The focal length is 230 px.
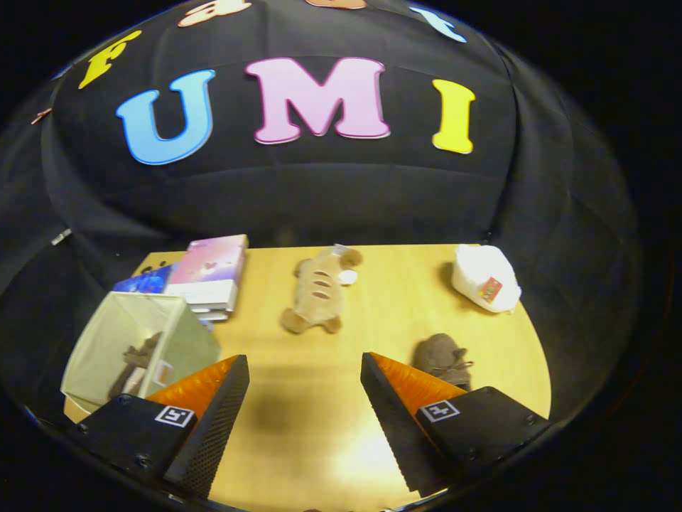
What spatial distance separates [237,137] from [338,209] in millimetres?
383

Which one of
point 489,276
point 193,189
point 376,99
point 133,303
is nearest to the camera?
point 133,303

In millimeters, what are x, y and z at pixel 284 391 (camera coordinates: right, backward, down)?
(-86, -320, 260)

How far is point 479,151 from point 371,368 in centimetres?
86.1

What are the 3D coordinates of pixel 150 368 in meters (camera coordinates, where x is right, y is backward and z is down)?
(-0.225, -0.180, 0.158)

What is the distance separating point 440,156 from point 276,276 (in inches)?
25.56

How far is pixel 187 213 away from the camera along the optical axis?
623mm

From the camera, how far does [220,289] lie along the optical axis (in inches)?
15.24

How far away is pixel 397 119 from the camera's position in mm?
542

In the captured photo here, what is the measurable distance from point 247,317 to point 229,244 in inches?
8.03

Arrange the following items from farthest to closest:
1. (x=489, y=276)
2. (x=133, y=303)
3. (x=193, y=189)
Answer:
(x=193, y=189)
(x=489, y=276)
(x=133, y=303)

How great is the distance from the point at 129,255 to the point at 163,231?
277 millimetres

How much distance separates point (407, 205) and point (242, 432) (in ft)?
2.597

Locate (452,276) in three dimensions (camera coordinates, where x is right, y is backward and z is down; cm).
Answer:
(27.5, -52.6, 5.3)

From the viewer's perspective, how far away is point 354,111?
514 mm

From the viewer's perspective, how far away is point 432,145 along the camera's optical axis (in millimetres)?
608

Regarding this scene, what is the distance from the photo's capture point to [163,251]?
0.722m

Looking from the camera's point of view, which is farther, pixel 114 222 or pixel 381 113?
pixel 114 222

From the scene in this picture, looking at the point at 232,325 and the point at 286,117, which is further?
the point at 286,117

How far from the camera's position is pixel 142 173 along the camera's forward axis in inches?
19.50

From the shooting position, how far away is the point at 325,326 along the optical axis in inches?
16.91

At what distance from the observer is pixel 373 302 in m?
0.507

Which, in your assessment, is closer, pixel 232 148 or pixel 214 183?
pixel 232 148
